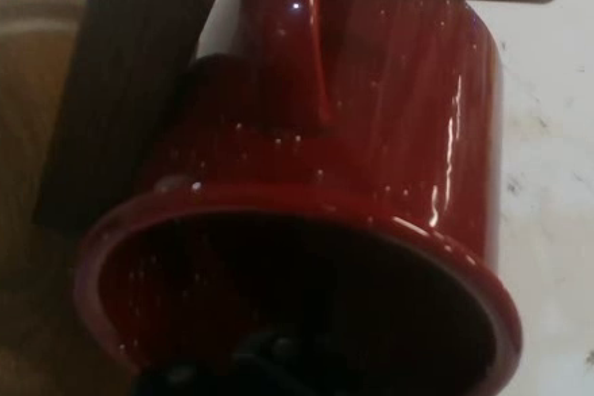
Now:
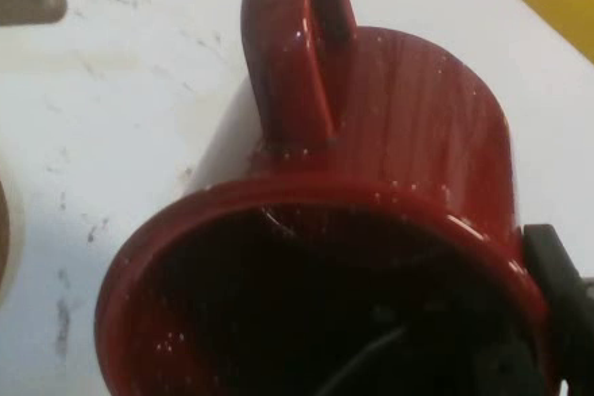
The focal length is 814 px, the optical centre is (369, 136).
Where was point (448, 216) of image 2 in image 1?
moved
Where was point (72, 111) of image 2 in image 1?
hidden
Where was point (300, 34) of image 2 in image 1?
moved
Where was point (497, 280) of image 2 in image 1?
moved
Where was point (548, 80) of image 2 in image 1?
out of view
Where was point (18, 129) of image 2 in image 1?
hidden
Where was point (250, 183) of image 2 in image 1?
moved
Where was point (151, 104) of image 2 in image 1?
hidden
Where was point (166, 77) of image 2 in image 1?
hidden
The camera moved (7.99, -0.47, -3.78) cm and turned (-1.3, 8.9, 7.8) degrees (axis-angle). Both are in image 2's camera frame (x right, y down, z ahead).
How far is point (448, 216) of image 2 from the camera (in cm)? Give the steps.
In image 1: it moved, so can't triangulate
Estimated depth ≈ 13.7 cm
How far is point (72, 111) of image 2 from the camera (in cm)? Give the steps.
In image 1: hidden, so can't triangulate
Estimated depth ≈ 37.8 cm
